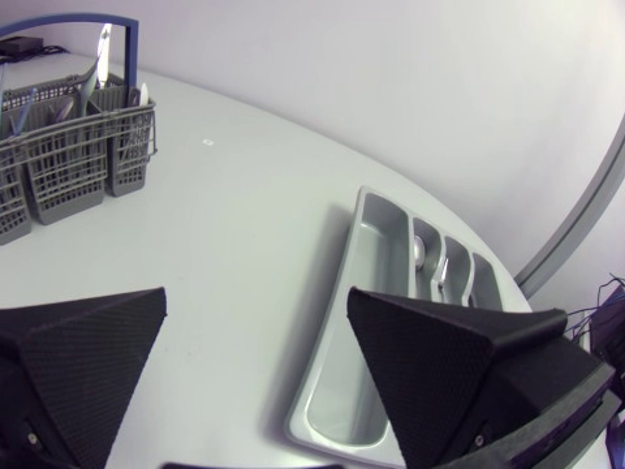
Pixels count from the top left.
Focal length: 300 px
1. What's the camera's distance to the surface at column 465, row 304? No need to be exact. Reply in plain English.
The surface at column 465, row 304 appears at a camera distance of 402 mm.
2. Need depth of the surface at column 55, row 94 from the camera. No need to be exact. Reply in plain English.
The distance from the camera to the surface at column 55, row 94 is 231 mm.
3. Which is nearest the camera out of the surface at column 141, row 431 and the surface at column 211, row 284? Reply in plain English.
Of the two, the surface at column 141, row 431 and the surface at column 211, row 284, the one nearest the camera is the surface at column 141, row 431.
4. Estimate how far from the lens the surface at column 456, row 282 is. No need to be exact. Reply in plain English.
The depth of the surface at column 456, row 282 is 437 mm.
